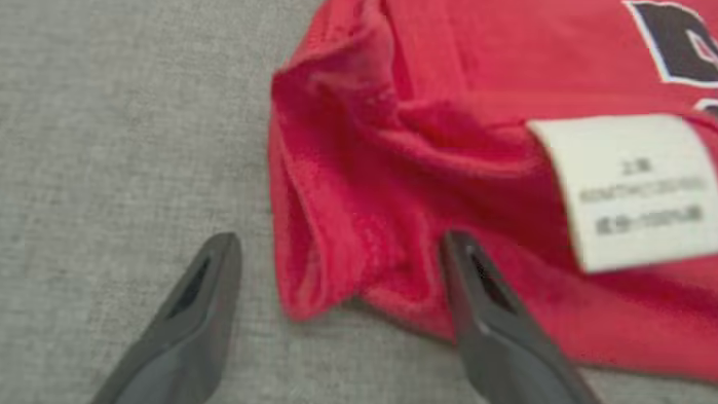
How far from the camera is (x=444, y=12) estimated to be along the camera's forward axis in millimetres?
141

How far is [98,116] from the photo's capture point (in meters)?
0.124

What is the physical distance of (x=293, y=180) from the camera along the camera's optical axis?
10.4cm

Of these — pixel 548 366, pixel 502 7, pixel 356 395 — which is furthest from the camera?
pixel 502 7

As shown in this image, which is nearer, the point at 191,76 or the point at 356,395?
the point at 356,395

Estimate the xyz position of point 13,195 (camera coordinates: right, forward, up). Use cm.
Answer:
(-7.5, 10.7, 0.1)

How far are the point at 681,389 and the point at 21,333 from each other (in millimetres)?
134

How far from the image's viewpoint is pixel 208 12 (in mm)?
158

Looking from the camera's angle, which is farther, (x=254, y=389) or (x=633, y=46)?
(x=633, y=46)

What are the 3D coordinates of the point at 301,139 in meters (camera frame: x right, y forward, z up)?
(-0.012, 0.108, 0.013)

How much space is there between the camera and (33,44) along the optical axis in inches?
5.41

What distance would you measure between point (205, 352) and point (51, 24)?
120 mm

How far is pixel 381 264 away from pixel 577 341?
4.4 cm

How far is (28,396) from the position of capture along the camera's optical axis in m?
0.084

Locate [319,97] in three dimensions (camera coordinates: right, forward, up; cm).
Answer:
(-0.8, 10.4, 2.2)

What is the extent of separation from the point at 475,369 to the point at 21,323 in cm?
8.4

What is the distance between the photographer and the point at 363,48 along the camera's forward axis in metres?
0.096

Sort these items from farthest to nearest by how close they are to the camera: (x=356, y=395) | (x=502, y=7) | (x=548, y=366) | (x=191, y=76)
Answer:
1. (x=502, y=7)
2. (x=191, y=76)
3. (x=356, y=395)
4. (x=548, y=366)

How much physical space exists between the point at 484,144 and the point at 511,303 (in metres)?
0.031

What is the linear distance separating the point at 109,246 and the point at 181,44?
0.070 m

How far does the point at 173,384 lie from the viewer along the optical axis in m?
0.070

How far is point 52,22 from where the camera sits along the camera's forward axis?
0.476 feet
